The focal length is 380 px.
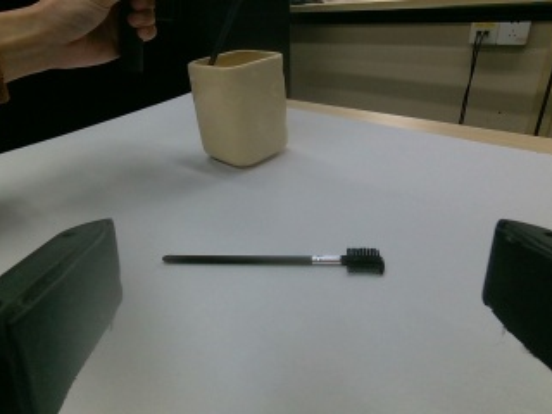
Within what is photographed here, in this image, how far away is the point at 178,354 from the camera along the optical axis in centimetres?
21.4

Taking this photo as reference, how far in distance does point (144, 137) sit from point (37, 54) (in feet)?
0.701

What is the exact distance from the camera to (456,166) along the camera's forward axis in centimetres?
38.0

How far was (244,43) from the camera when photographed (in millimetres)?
1183

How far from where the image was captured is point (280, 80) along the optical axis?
39.8 centimetres

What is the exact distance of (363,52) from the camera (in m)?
1.558

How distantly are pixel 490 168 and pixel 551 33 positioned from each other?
114.6cm

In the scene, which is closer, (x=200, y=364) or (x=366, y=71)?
(x=200, y=364)

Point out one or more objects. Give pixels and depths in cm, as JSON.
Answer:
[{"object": "thin black brush", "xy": [276, 259], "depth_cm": 27.6}]

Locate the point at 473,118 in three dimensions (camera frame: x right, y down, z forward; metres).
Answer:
(0.743, -0.335, 1.422)

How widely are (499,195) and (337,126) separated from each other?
0.762 feet

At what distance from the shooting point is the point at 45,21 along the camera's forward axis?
0.326 meters

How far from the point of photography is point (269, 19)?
124.8 cm

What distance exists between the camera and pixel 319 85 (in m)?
1.754

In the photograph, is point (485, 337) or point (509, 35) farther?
point (509, 35)

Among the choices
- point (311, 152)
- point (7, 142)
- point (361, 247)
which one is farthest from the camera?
point (7, 142)

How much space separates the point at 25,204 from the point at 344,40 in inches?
58.62

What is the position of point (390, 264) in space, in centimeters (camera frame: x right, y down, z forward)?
(8.0, 4.0, 26.4)
